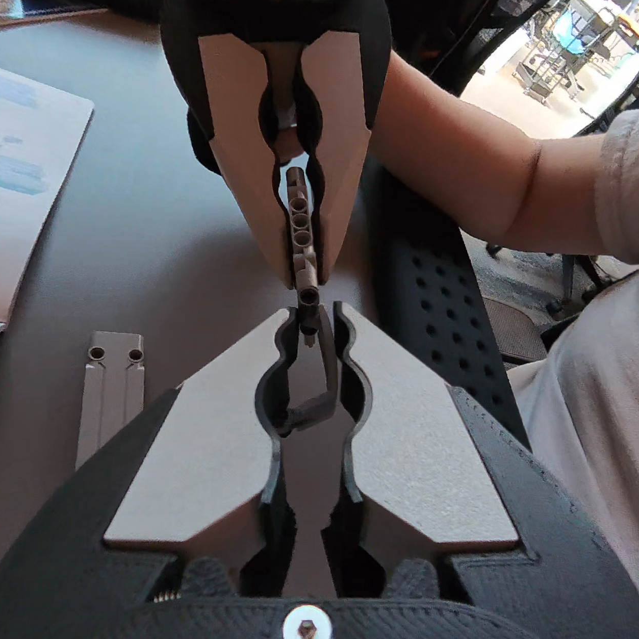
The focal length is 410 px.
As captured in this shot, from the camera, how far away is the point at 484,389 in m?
0.271

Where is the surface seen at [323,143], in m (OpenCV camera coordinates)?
(0.002, -0.068, 0.167)

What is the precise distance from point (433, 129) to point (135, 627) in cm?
35.8

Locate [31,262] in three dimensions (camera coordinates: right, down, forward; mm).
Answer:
(-141, -27, 206)

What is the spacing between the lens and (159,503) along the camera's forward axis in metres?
0.068

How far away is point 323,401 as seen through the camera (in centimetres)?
13.4

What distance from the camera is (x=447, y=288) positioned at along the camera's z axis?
0.319 m

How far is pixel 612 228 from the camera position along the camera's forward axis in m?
0.326

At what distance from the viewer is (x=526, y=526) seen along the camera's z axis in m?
0.063

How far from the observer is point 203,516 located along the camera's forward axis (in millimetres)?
66

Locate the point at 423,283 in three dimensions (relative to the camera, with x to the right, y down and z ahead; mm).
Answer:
(78, -25, 309)

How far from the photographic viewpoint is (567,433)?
271 mm

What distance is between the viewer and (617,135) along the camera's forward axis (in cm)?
32.0
